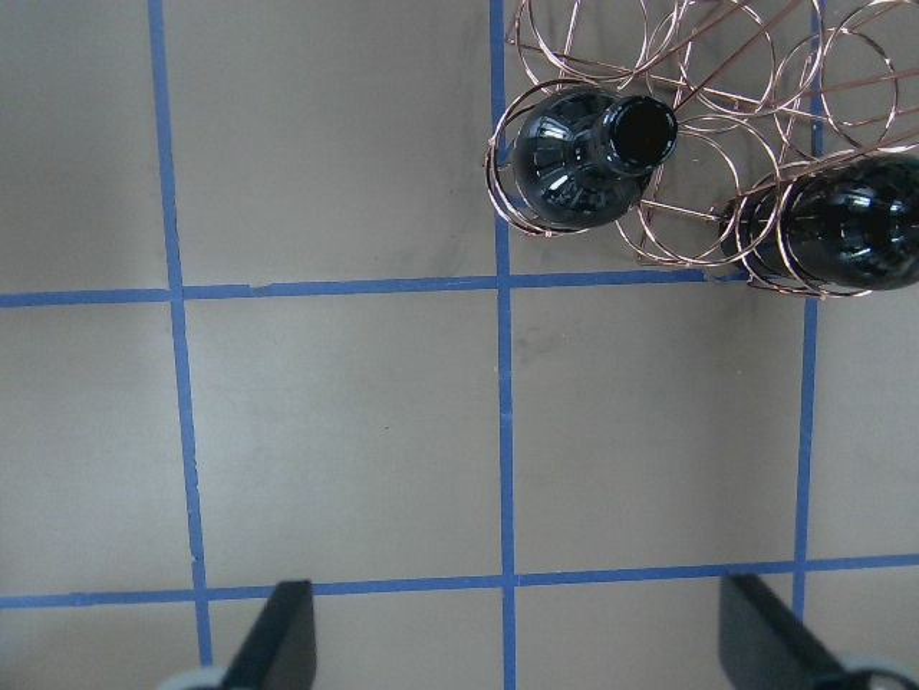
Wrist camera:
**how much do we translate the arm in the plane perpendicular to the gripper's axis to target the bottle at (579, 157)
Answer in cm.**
right 4.2 centimeters; up 12.8 centimeters

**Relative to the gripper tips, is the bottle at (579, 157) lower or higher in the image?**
higher

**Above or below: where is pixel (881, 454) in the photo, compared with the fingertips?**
above

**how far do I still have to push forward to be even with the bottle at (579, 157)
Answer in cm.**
16.7 centimeters

